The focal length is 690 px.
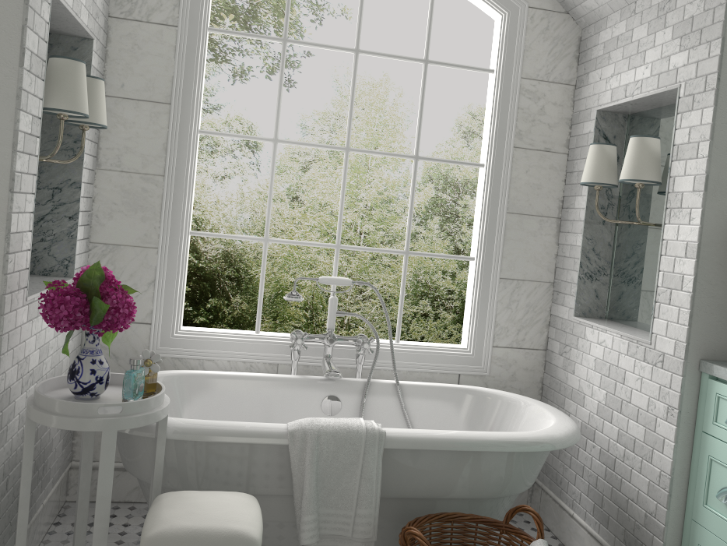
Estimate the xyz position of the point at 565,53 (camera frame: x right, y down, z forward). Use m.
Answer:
(1.13, -1.22, 3.78)

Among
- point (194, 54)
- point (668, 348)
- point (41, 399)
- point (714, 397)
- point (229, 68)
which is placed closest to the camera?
point (41, 399)

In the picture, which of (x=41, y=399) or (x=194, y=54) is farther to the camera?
(x=194, y=54)

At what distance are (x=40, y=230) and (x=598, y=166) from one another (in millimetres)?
2636

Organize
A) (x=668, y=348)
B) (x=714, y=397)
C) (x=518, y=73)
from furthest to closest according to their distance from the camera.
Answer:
1. (x=518, y=73)
2. (x=668, y=348)
3. (x=714, y=397)

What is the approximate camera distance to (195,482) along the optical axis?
264cm

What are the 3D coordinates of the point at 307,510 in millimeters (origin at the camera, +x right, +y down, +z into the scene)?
(-200, 844, 2493)

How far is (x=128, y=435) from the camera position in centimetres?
266

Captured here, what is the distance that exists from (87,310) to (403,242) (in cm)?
684

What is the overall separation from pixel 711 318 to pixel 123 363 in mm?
2735

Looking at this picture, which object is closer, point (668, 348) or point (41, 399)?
point (41, 399)

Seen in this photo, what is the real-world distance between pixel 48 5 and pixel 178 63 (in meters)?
1.05

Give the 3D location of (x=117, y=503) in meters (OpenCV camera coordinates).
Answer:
(-1.25, 1.17, 3.58)

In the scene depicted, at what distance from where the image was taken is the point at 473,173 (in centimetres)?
903

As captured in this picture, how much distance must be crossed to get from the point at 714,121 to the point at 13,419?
2.85 m

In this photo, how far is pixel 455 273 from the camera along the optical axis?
9.11 m

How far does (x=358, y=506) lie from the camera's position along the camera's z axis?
2.60 m

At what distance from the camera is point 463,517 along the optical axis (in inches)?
105

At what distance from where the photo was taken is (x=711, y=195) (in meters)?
2.68

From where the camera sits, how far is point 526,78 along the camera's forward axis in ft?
12.3

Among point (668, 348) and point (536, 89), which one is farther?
point (536, 89)

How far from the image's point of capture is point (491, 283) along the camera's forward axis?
3.83m

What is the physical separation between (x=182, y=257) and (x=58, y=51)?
3.64 ft
